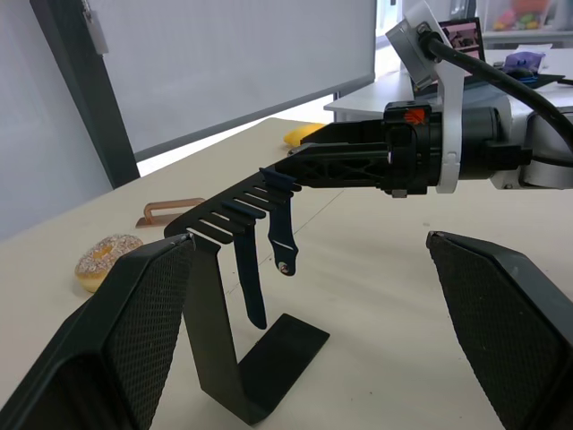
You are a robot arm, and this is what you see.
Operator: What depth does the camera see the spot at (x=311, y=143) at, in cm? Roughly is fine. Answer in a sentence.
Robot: In this image, the depth of the spot at (x=311, y=143) is roughly 24 centimetres.
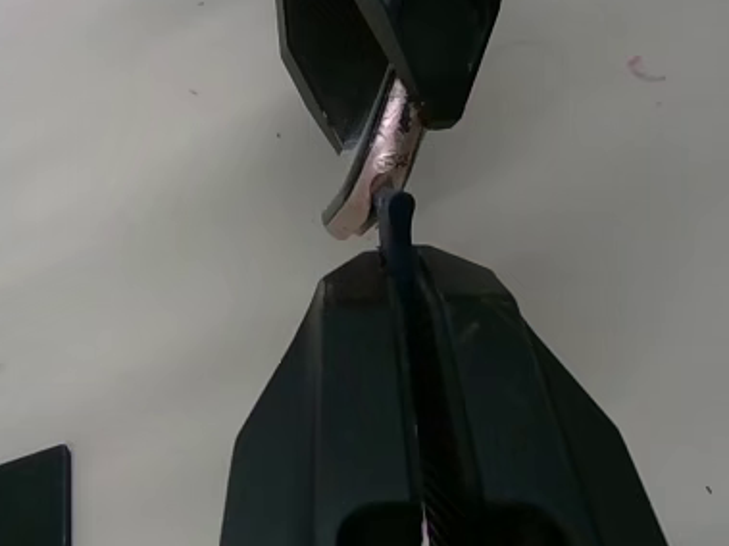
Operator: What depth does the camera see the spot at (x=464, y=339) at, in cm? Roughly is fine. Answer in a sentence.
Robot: In this image, the depth of the spot at (x=464, y=339) is roughly 7 centimetres.
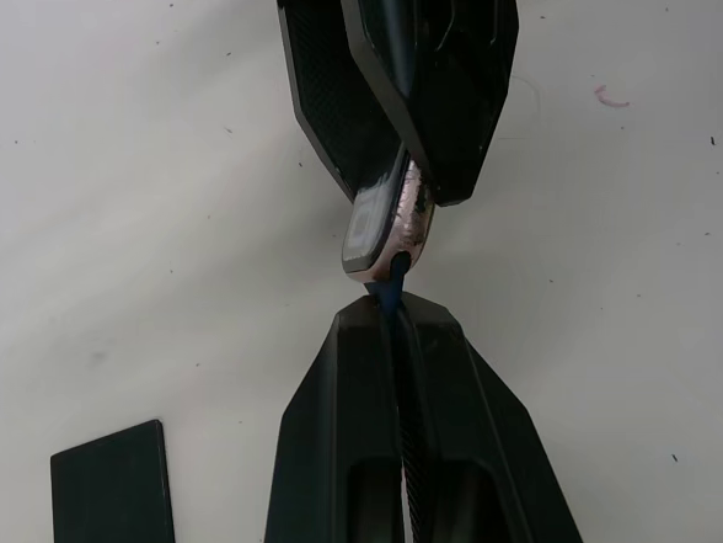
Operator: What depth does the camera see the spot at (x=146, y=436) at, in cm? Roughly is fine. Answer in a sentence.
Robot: In this image, the depth of the spot at (x=146, y=436) is roughly 18 centimetres.
